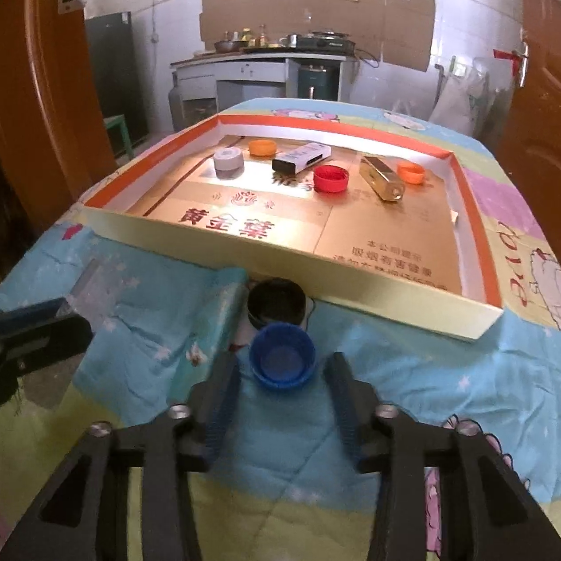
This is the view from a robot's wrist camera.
1. Where in the image do you see the black cap, and how far from the camera (in cm)?
(x=276, y=302), 14.1 cm
2. What's the grasp width for the blue cap?
3.0 cm
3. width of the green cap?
This image doesn't seem to have a green cap in it.
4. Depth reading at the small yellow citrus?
I can't tell, because I don't see any small yellow citrus.
